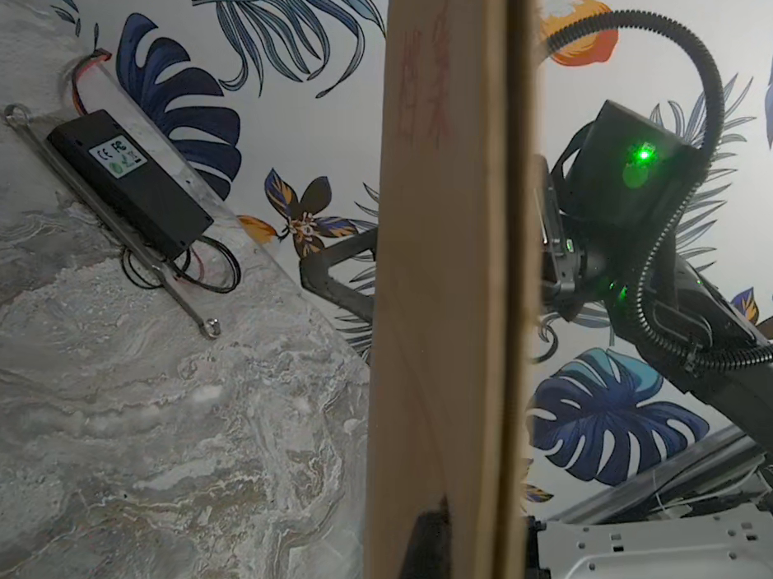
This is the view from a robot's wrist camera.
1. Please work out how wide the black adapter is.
6.1 cm.
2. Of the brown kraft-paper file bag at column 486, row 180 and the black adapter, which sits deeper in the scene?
The black adapter.
